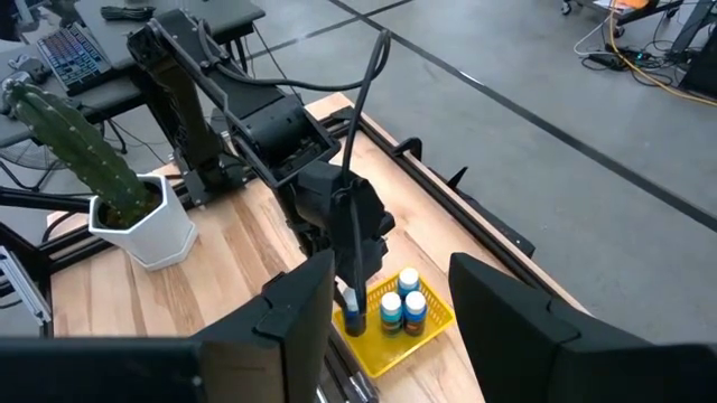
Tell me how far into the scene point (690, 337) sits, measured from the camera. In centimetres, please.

about 134.8 centimetres

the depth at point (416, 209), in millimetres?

about 743 millimetres

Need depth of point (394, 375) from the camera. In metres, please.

about 0.542 metres

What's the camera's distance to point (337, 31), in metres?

about 3.259 metres

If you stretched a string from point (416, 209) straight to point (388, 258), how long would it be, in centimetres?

about 12.7 centimetres

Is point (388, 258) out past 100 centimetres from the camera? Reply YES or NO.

NO

